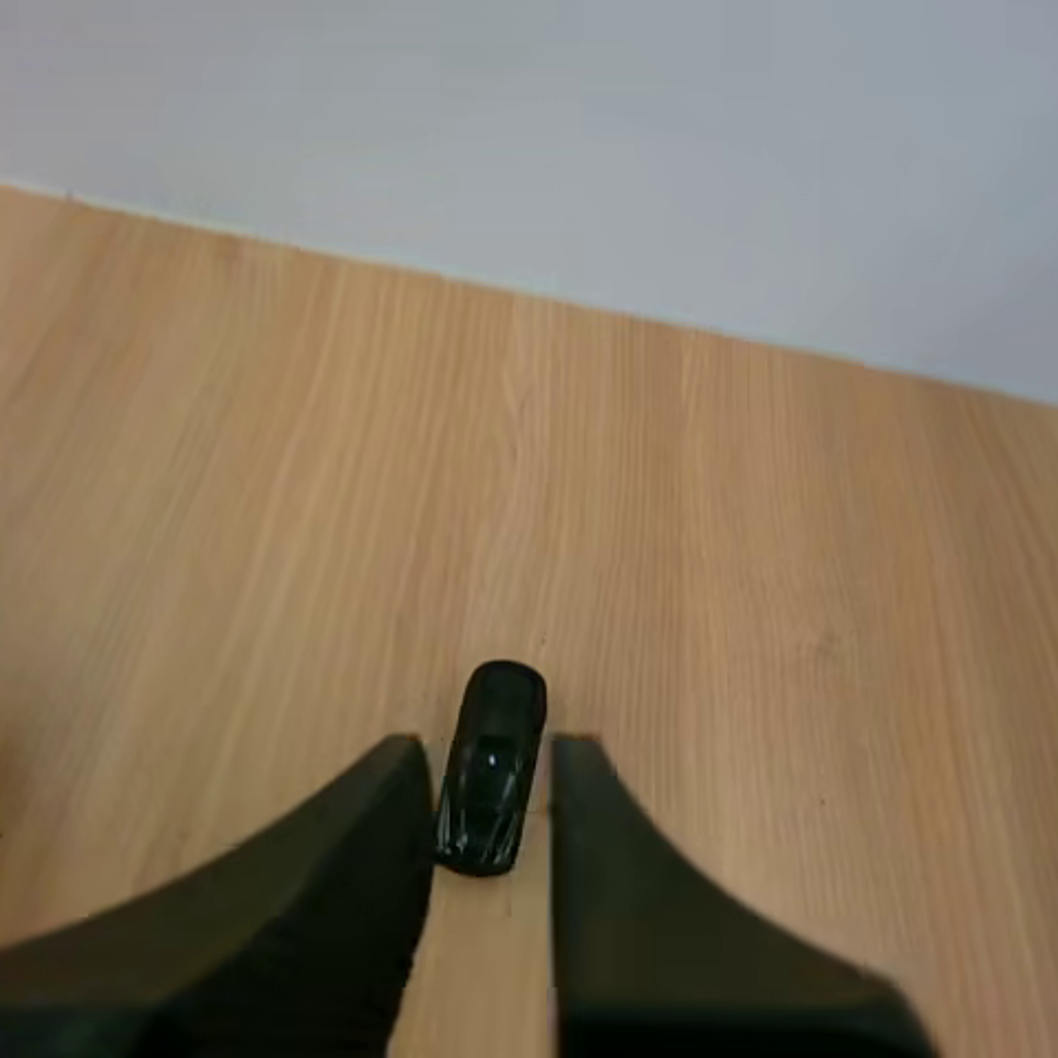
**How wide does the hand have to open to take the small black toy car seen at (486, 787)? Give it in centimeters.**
About 2.7 cm.

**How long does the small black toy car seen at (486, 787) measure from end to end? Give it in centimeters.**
About 6.6 cm.

